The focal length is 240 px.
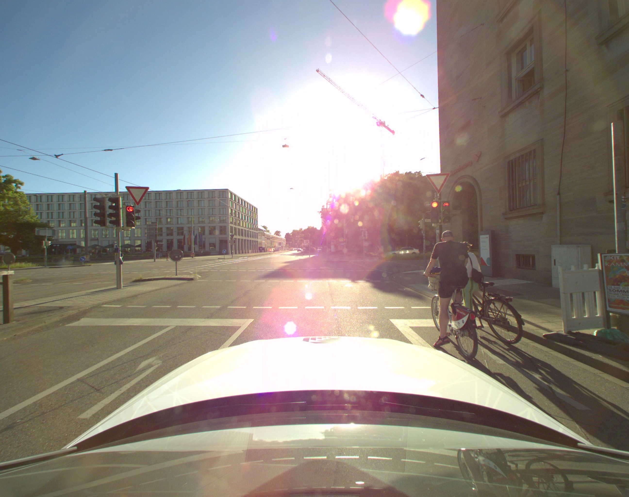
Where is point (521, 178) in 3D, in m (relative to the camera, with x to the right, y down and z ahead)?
(7.38, -2.46, 8.56)

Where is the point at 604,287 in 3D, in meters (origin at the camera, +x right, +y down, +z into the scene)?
(4.38, 0.61, 3.60)

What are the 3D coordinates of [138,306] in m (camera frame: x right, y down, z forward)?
(-4.95, 1.61, 6.45)

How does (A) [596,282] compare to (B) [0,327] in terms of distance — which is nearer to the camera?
(A) [596,282]

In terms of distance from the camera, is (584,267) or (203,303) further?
(203,303)

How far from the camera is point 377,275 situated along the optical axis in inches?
529

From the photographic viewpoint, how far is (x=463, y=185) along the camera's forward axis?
1285 centimetres

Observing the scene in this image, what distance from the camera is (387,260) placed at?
2381cm

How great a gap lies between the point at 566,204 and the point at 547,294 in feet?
9.63

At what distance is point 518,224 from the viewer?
29.1 feet

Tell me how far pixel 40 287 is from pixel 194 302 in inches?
381

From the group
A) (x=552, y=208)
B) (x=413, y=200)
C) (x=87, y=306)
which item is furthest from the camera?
(x=413, y=200)

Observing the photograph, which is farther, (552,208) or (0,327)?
(552,208)

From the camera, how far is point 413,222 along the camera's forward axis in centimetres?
4317

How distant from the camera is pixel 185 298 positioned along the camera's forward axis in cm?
747

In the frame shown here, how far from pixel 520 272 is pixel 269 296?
9227 millimetres

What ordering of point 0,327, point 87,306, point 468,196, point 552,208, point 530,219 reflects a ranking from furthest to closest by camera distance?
point 468,196 → point 530,219 → point 552,208 → point 87,306 → point 0,327

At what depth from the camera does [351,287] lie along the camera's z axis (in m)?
9.56

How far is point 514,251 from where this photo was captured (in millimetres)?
9081

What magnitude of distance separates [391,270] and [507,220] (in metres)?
7.21

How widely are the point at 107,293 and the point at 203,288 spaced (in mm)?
2979

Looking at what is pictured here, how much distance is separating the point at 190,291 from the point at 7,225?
50132mm

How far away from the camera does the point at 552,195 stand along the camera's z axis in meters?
7.54
